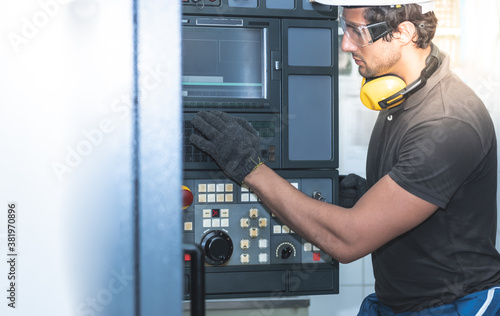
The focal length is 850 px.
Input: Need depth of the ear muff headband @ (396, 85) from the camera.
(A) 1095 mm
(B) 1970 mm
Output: B
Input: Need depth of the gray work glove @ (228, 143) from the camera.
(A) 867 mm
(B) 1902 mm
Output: B
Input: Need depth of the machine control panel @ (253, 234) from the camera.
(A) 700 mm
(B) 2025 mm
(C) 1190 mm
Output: B
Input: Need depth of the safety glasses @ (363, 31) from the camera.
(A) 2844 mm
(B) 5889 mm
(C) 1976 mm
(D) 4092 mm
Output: C
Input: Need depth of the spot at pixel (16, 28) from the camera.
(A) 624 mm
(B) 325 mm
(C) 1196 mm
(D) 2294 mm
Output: C
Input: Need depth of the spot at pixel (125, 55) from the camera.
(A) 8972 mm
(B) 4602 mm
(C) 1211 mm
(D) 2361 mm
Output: C
